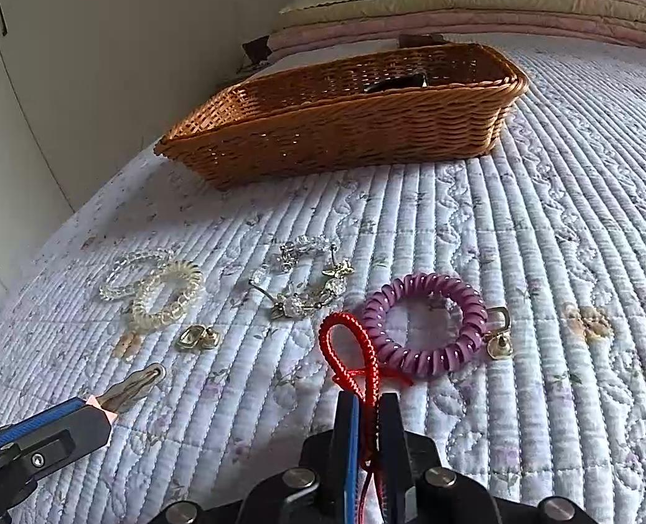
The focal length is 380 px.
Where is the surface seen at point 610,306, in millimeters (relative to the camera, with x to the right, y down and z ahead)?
(125, 16, 132)

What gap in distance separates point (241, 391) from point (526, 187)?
20.4 cm

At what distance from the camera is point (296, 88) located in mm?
392

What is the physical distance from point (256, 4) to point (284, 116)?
1.991m

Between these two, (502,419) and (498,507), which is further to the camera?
(502,419)

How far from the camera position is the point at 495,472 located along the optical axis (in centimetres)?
10.0

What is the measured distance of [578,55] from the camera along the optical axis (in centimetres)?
56.7

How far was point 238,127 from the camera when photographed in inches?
9.76

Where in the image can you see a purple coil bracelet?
[426, 323]

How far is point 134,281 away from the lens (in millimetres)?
252

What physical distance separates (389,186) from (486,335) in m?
0.140

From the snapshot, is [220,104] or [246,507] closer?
[246,507]

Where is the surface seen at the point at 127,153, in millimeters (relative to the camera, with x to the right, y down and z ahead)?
(-750, -429, 1291)

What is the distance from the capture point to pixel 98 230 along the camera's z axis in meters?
0.357

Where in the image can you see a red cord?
(352, 353)

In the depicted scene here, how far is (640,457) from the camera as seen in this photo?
8.2cm

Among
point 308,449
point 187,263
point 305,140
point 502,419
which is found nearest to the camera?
point 308,449

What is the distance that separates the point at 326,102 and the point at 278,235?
91mm

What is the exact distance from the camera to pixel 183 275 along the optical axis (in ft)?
0.760
